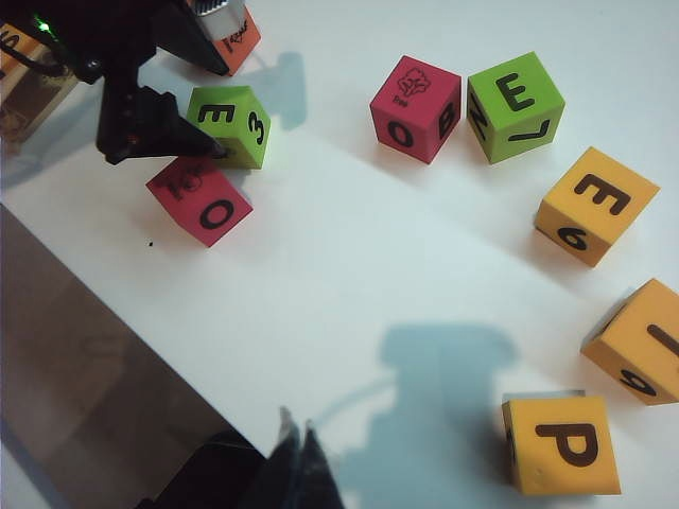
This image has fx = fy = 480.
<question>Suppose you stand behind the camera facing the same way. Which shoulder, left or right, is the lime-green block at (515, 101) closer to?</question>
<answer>right</answer>
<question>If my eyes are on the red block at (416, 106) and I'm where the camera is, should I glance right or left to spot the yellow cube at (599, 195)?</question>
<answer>right</answer>
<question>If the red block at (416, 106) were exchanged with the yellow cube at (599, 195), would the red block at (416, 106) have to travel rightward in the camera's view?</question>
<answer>yes</answer>
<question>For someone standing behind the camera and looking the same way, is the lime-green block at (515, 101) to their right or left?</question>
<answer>right</answer>
